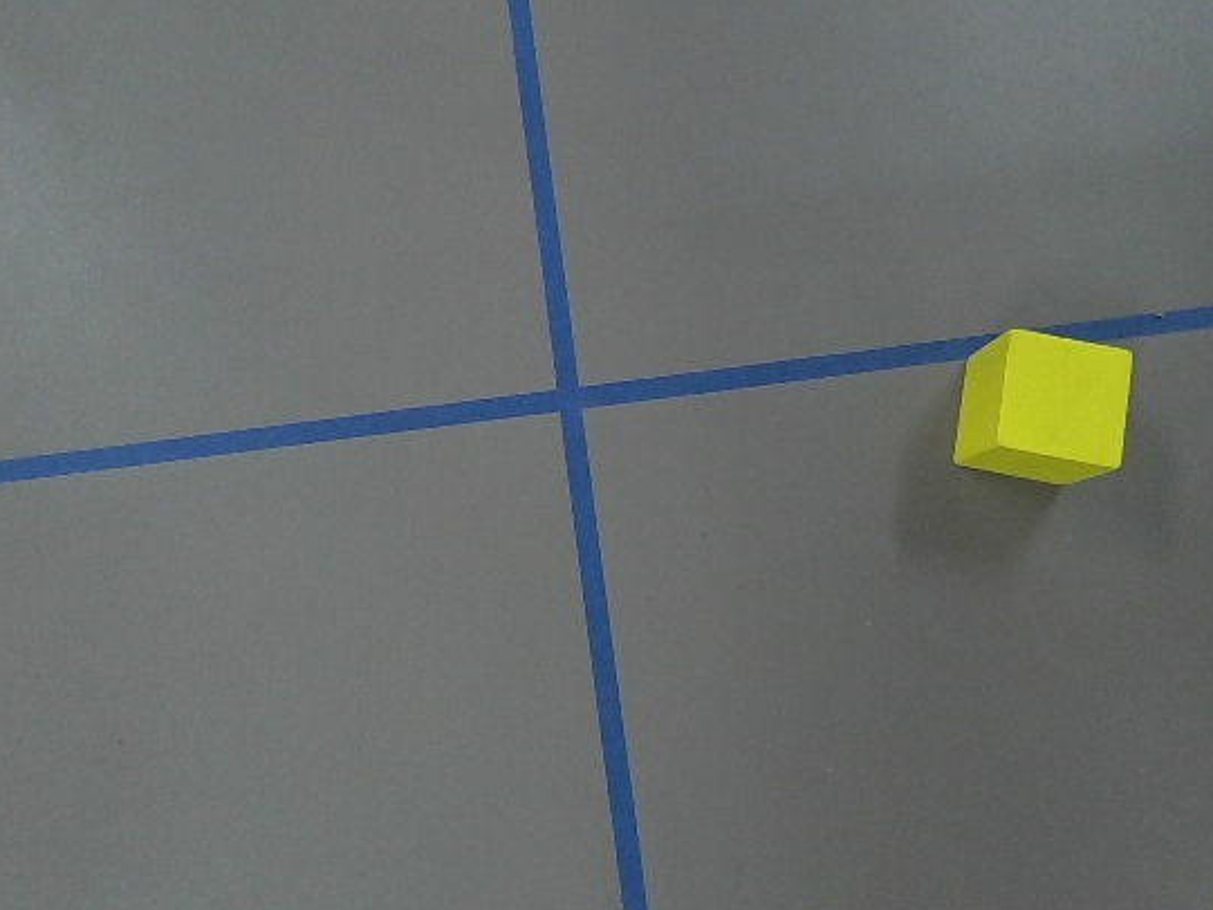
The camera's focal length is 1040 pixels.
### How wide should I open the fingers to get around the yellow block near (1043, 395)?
Roughly 2.5 inches.

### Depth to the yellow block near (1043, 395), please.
Roughly 16.2 inches.

